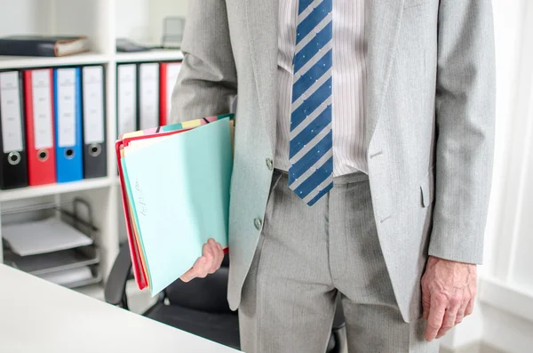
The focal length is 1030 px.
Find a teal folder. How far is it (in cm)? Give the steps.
Pixel: (180, 196)
Edges: (157, 292), (196, 127)
Apparent size = √((196 - 157)² + (292 - 127)²) = 170 px
Physical size ≈ 31.6 cm
Depth = focal length · physical size / apparent size = 1030 · 31.6 / 170 = 191.5 cm
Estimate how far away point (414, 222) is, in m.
1.903
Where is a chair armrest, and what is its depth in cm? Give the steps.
Pixel: (119, 278)
Edges: (114, 304), (126, 243)
Apparent size = √((126 - 114)² + (304 - 243)²) = 62 px
Physical size ≈ 15.3 cm
Depth = focal length · physical size / apparent size = 1030 · 15.3 / 62 = 254.2 cm
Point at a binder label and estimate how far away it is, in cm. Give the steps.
Pixel: (42, 109)
Edges: (41, 70), (43, 148)
Apparent size = √((43 - 41)² + (148 - 70)²) = 78 px
Physical size ≈ 21.2 cm
Depth = focal length · physical size / apparent size = 1030 · 21.2 / 78 = 279.9 cm
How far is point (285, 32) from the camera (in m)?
1.897
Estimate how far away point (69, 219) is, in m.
3.276
